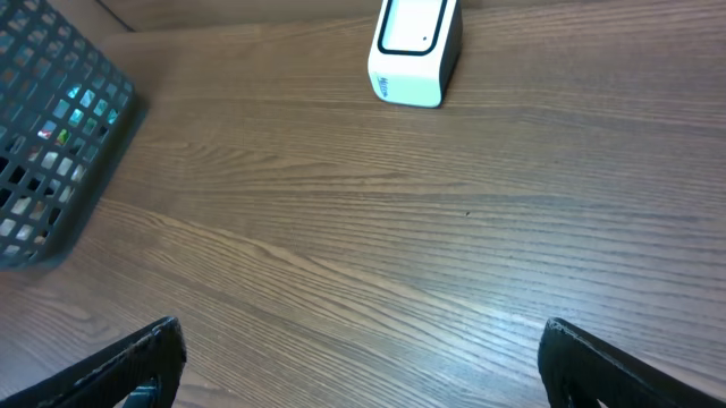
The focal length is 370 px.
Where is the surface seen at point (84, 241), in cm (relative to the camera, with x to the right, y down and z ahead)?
(-44.2, 6.4, 58.5)

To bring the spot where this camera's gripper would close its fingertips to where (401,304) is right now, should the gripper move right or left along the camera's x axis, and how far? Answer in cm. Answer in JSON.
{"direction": "right", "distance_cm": 4.1}

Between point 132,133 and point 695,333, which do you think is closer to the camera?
point 695,333

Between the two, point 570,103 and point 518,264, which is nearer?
point 518,264

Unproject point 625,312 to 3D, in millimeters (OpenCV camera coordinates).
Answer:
(215, 89, 295)

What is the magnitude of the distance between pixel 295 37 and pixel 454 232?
431mm

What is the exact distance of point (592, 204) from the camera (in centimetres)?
33.8

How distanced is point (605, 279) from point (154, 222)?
0.564 m

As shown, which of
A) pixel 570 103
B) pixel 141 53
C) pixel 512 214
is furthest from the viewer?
pixel 141 53

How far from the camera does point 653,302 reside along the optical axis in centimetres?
29.2

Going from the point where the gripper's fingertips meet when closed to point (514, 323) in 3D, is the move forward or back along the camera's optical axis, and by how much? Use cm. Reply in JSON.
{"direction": "forward", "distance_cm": 22.6}

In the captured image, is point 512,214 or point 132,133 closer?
point 512,214

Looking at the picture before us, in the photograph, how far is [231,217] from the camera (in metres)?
0.492

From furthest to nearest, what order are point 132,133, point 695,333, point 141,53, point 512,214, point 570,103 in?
point 141,53, point 132,133, point 570,103, point 512,214, point 695,333

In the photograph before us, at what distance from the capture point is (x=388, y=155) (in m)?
0.442

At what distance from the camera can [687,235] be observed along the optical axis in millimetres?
302

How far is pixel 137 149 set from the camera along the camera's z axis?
25.05 inches

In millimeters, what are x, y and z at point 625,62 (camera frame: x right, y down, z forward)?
(279, -146, 382)

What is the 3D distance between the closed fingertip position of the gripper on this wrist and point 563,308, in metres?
0.284

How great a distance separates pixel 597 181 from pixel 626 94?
4.07 inches

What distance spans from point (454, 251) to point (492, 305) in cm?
6.2

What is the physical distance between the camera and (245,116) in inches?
22.32

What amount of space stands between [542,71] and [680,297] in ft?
0.852

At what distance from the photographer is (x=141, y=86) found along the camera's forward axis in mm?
722

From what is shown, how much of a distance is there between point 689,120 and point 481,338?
278 mm

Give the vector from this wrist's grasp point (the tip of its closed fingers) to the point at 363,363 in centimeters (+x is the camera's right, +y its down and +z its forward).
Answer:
(0.4, 12.1, 25.9)

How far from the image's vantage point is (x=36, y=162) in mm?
509
